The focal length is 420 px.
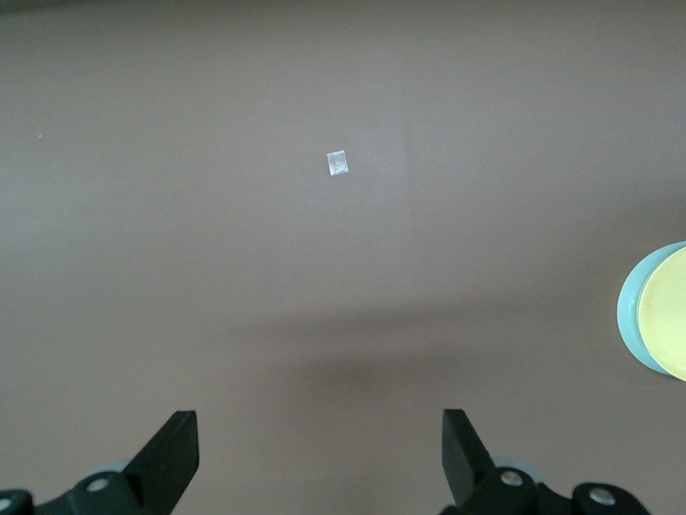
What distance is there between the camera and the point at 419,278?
0.56m

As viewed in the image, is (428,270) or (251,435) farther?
(251,435)

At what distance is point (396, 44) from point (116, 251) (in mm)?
474

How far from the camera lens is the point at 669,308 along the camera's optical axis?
20.03 inches

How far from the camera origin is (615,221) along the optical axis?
0.54m

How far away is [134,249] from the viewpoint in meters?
0.58

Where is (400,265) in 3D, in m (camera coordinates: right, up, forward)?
(0.073, -0.005, 0.562)

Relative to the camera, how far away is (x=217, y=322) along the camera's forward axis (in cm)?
58.7

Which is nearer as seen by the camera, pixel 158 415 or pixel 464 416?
pixel 464 416

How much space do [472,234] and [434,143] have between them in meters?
0.13

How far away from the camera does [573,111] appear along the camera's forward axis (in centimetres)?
52.6

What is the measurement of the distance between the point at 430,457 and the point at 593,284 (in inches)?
12.83

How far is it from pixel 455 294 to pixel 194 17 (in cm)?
50.4

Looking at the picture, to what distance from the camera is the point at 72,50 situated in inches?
21.96

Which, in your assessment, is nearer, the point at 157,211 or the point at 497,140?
the point at 497,140

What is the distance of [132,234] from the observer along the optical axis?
58.1 centimetres

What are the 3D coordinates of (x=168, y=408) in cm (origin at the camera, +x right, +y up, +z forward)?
(-26.0, -21.4, 60.5)
